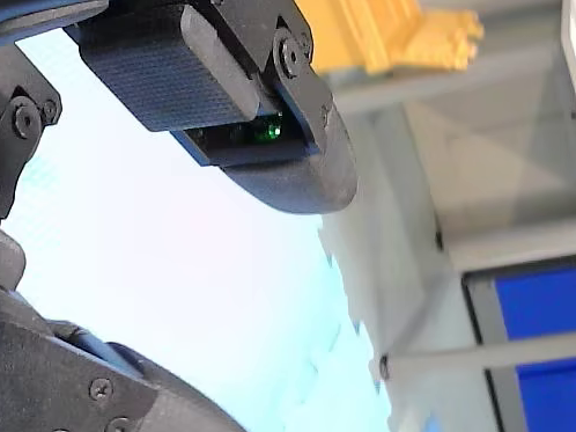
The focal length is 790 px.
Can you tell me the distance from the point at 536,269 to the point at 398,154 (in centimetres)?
74.2

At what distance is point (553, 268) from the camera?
2768mm

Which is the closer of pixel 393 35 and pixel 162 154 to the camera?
pixel 162 154

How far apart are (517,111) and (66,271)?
2440 millimetres

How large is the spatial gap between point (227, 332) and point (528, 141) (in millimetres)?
2365

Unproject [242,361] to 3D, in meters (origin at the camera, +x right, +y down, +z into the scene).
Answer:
(-0.026, 0.085, 0.458)

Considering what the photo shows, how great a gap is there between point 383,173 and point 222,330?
6.592ft

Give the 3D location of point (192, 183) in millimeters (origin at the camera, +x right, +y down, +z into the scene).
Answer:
(-54, -18, 445)

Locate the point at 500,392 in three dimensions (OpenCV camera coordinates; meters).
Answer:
(0.921, 0.743, 3.179)

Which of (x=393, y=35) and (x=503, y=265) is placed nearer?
(x=393, y=35)

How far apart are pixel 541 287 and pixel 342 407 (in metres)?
2.47

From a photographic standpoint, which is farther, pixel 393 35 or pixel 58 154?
pixel 393 35

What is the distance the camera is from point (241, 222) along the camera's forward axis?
18.94 inches

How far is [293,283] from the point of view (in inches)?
20.64

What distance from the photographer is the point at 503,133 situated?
2646mm

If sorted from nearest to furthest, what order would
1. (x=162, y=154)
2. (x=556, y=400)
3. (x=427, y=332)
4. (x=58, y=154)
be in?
(x=58, y=154) < (x=162, y=154) < (x=427, y=332) < (x=556, y=400)

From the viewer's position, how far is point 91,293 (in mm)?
359

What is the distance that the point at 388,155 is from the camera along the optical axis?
247.3 cm

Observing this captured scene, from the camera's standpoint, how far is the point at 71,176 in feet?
1.18

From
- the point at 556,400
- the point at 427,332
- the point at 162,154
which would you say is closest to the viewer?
the point at 162,154

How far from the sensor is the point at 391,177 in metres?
2.47

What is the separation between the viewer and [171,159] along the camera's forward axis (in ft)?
1.42

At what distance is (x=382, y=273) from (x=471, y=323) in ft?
2.63
